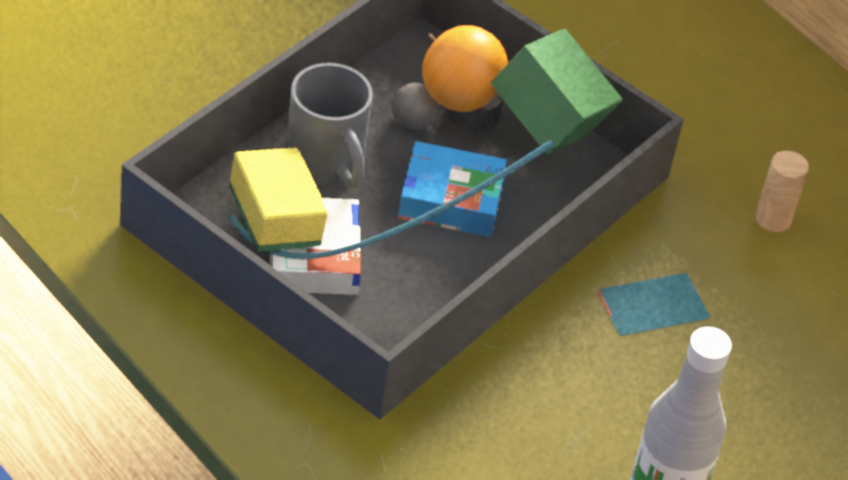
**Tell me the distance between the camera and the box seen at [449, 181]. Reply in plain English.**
Maybe 7.3 ft.

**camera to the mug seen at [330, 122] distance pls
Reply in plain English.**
7.2 ft.

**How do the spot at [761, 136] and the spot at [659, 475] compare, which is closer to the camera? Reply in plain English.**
Closer: the spot at [659, 475]

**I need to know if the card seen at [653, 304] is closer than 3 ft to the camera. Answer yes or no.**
No

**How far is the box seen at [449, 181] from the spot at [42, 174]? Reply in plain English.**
Around 1.2 ft.

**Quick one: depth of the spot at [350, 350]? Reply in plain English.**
Roughly 6.7 ft.

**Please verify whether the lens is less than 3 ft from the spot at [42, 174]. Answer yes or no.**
No

